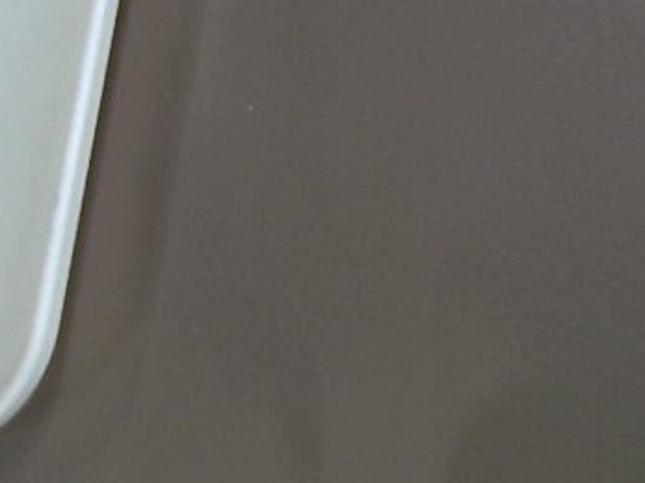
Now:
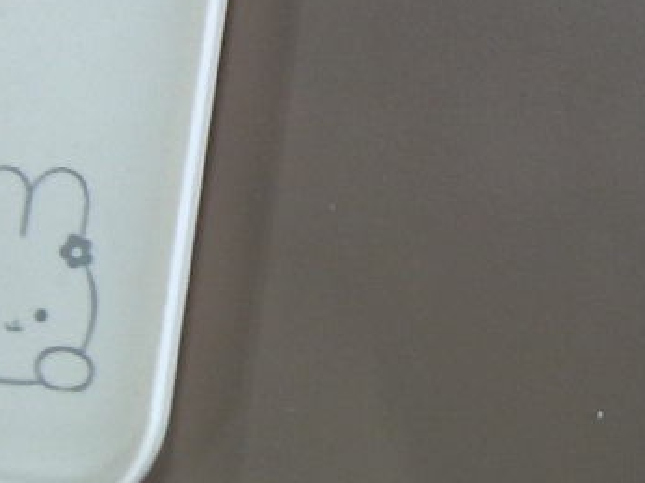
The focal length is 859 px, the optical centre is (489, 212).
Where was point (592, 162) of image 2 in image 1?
[537, 61]
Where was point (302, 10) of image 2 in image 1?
out of view
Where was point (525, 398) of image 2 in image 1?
[455, 318]
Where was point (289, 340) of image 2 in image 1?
[195, 254]
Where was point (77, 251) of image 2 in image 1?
out of view
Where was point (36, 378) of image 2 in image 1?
out of view
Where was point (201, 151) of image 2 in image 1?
[104, 42]
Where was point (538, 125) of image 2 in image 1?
[479, 21]
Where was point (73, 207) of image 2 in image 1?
out of view
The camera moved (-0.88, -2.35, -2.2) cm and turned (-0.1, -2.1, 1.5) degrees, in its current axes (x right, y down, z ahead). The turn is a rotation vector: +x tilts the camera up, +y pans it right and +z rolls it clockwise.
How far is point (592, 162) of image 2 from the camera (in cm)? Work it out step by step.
Match in image 1: (537, 61)
Lens distortion: small
Corrected for the turn = (537, 61) rotated by (0.1, 2.1, -1.5) degrees = (565, 57)
Disparity in y = 57 - 162 = -105 px
Pixels from centre = 57 - 212 = -155 px
Depth = (focal length · move down - pixels from centre · move ahead) / disparity = (859 · (-2.35) - (-155) · (-2.2)) / (-105) = (-2018.65 - 341) / (-105) = -2359.65 / (-105) = 22.5 cm
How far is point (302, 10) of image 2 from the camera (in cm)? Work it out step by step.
Match in image 1: out of view, so can't triangulate
Depth by eye ≈ 24.8 cm
